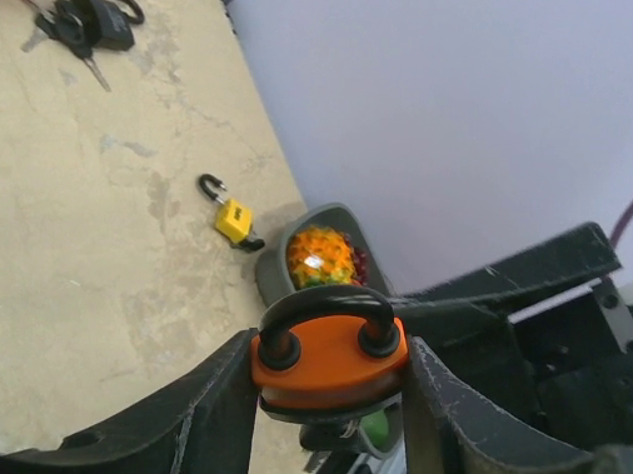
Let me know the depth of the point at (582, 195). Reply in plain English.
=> From where the picture was taken, the point at (582, 195) is about 67.2 centimeters away.
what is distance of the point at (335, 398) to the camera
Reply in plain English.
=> The distance from the camera to the point at (335, 398) comes out to 12.5 centimeters.
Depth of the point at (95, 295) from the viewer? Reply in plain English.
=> The distance from the camera to the point at (95, 295) is 45.5 centimeters.
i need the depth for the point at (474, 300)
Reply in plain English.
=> The estimated depth of the point at (474, 300) from the camera is 17.9 centimeters.
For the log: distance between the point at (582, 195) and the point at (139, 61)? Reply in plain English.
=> In the real scene, the point at (582, 195) and the point at (139, 61) are separated by 61.3 centimeters, point to point.
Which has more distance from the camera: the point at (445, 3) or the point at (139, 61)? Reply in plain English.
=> Of the point at (139, 61) and the point at (445, 3), the one with the larger depth is the point at (445, 3).
